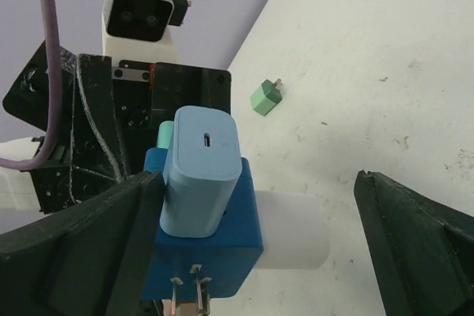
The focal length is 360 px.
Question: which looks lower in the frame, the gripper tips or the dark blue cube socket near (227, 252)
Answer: the dark blue cube socket near (227, 252)

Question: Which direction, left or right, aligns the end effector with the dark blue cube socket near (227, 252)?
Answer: left

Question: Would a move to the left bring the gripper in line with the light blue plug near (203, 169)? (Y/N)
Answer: Y

